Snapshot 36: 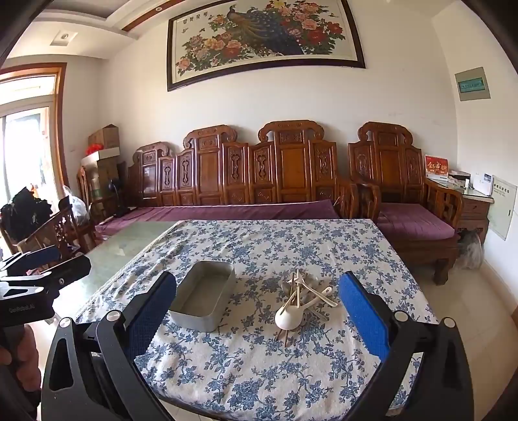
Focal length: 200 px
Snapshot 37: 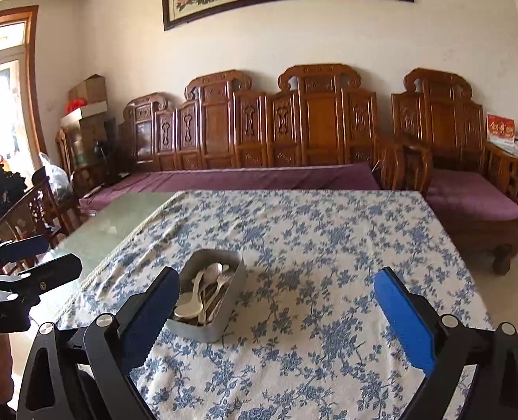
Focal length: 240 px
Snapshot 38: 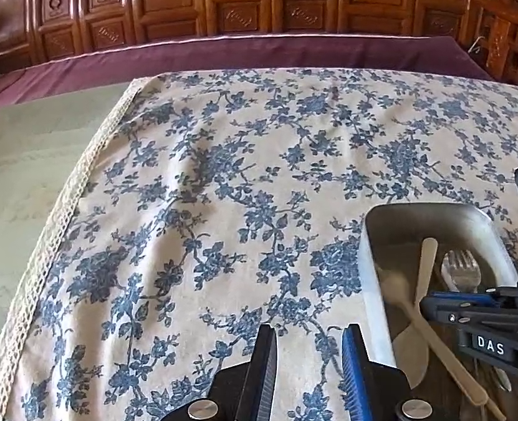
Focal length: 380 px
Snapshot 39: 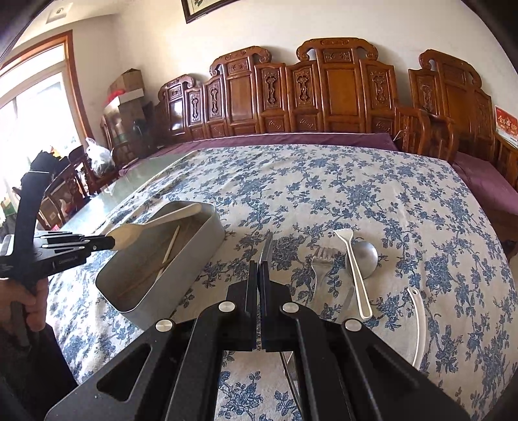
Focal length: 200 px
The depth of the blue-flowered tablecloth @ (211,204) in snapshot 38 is 16.4 inches.
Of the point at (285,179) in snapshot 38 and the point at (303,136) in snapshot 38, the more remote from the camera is the point at (303,136) in snapshot 38.
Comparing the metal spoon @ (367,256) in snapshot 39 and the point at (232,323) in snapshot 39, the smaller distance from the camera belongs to the point at (232,323) in snapshot 39.
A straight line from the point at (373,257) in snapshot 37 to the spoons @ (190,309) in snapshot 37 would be 16.4 inches long.
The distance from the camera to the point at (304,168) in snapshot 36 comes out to 58.6 inches.
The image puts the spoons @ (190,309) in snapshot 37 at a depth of 16.3 inches.
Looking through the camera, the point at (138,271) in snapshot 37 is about 22.8 inches away.
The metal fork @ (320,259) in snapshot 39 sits 9.9 inches from the camera.
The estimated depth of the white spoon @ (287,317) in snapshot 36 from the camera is 14.6 inches.
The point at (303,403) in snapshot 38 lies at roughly 10.0 inches from the camera.
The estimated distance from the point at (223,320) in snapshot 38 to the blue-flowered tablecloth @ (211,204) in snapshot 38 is 5.7 inches.
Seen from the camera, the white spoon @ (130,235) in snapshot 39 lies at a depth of 9.2 inches.
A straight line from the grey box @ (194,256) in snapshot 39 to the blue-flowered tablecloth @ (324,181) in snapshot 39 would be 11.8 inches long.
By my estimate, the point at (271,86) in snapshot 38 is 24.7 inches from the camera.
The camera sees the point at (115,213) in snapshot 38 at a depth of 16.4 inches.
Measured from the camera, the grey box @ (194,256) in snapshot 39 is 10.0 inches away.
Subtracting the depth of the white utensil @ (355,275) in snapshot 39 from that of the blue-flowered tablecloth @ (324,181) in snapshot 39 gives 7.7 inches.
